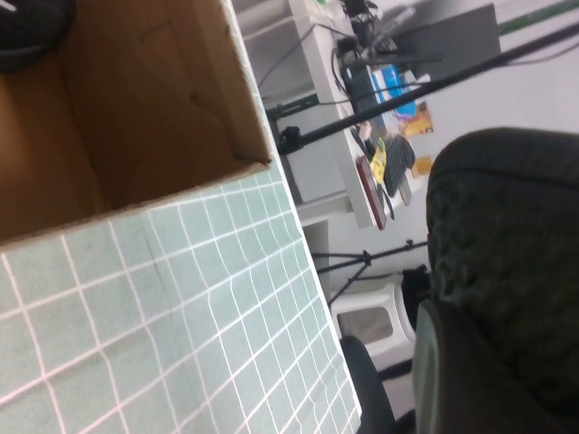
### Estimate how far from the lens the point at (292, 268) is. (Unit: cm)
65.5 cm

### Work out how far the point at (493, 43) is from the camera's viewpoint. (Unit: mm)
1643 mm

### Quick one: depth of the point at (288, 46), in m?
1.258 m

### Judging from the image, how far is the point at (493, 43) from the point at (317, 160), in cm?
104.9 cm

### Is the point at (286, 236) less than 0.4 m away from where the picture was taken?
nope

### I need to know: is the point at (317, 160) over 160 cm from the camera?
yep

